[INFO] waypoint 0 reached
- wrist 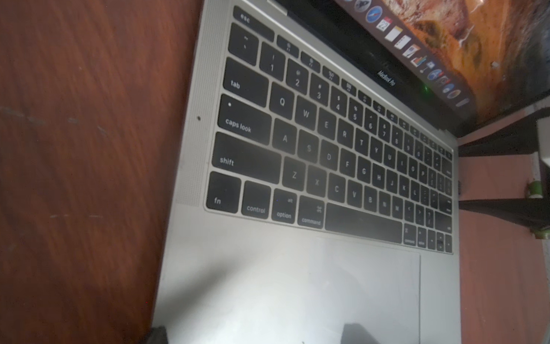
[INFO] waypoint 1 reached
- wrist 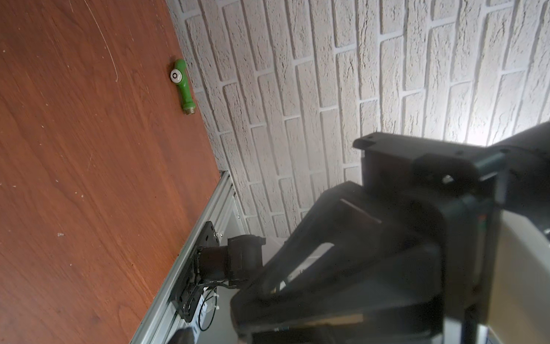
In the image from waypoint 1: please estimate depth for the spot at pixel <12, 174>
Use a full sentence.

The estimated depth of the spot at pixel <12, 174> from the camera is 20.1 cm.

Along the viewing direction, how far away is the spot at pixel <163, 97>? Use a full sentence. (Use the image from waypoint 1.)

The estimated depth of the spot at pixel <163, 97> from the camera is 45.2 cm.

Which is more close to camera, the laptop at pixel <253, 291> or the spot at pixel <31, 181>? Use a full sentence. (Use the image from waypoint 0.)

Of the laptop at pixel <253, 291> and the spot at pixel <31, 181>, the camera is closer to the spot at pixel <31, 181>.

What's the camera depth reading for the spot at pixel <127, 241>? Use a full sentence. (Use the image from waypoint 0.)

The distance between the lens and the spot at pixel <127, 241> is 10.0 cm.

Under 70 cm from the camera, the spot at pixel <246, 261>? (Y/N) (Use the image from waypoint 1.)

Y

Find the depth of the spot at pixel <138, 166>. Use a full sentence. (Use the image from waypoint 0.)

The range from the camera to the spot at pixel <138, 166> is 10.7 cm.

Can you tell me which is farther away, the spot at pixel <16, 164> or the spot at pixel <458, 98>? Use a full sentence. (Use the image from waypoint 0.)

Seen from the camera, of the spot at pixel <16, 164> and the spot at pixel <458, 98> the further one is the spot at pixel <458, 98>.

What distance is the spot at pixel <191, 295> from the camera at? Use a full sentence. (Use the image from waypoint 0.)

The spot at pixel <191, 295> has a depth from the camera of 10.4 cm.

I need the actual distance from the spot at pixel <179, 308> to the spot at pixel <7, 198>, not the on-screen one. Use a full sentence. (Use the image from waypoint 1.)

A string stretched from the spot at pixel <179, 308> to the spot at pixel <7, 198> would measure 27.7 cm.

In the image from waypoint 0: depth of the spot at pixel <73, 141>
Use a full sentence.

The distance from the camera to the spot at pixel <73, 141> is 9.4 cm.

